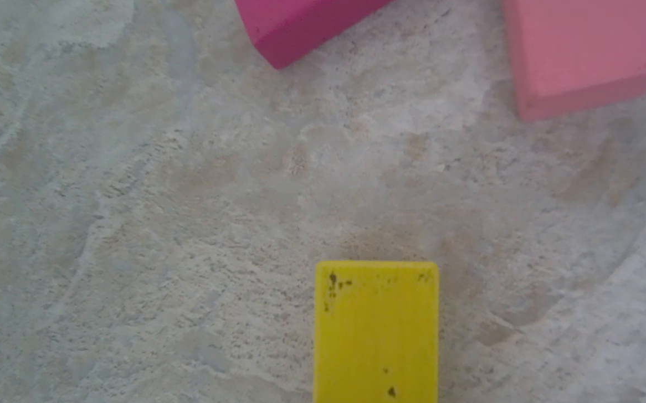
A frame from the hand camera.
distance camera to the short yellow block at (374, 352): 76 mm
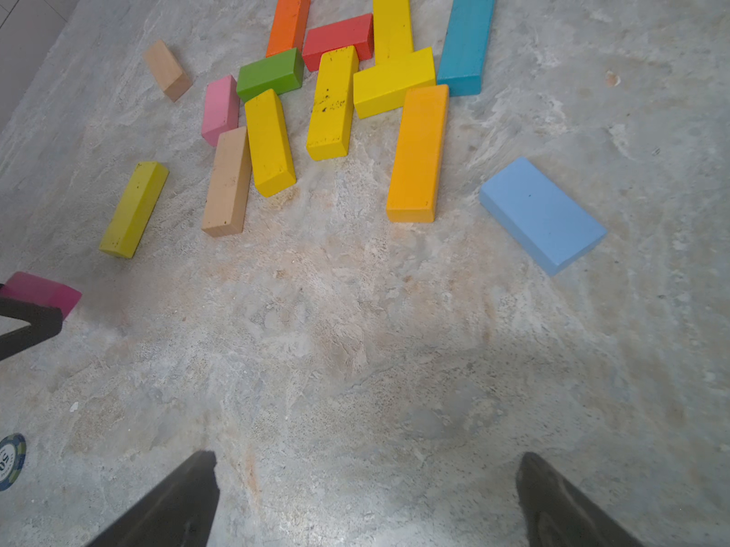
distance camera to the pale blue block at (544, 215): 166 mm
